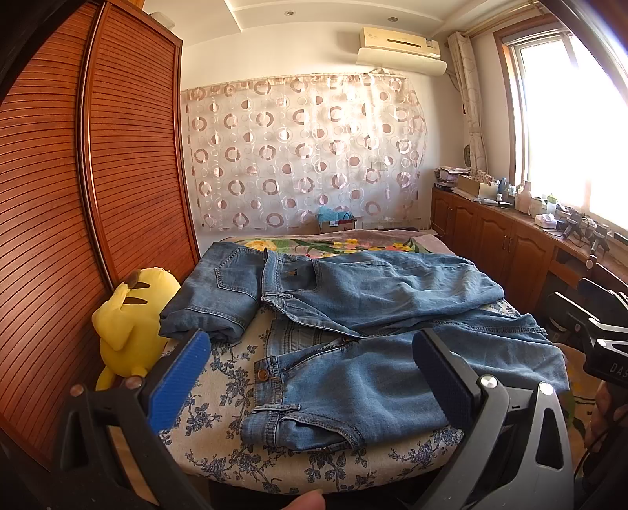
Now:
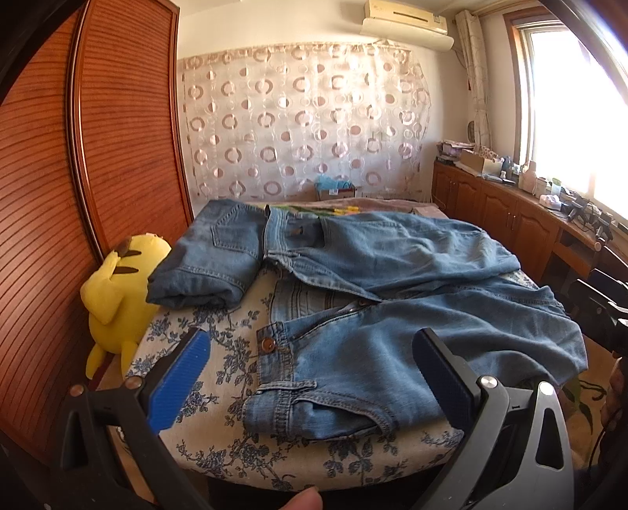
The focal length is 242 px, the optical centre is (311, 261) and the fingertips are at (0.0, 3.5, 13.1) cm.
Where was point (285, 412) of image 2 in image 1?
[273, 427]
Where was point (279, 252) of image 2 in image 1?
[275, 293]
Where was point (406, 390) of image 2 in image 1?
[373, 414]
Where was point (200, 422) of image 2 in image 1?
[205, 436]
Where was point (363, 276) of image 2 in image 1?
[349, 315]
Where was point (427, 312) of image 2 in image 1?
[402, 346]
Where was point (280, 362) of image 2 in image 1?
[272, 389]
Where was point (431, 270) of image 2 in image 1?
[410, 308]
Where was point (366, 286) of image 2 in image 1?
[350, 324]
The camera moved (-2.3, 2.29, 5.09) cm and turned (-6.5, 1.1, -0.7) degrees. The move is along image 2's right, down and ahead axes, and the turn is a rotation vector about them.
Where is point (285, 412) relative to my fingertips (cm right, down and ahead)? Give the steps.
Match in image 1: (273, 427)
Lens distortion: too large to triangulate
Depth ≈ 16.2 cm
Right of the camera ≈ -2.1 cm
Down from the camera ≈ 11.9 cm
Offset = (right, down, depth) - fingertips = (-2.1, 11.9, 16.2) - (0.0, 3.5, 13.1) = (-2.1, 8.4, 3.1) cm
Between the fingers? no
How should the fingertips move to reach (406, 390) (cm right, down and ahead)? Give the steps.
Match in image 1: (373, 414)
Lens distortion: too large to triangulate
Depth ≈ 17.2 cm
Right of the camera ≈ 8.0 cm
Down from the camera ≈ 11.0 cm
Offset = (right, down, depth) - fingertips = (8.0, 11.0, 17.2) - (0.0, 3.5, 13.1) = (8.0, 7.5, 4.1) cm
Between the fingers? no
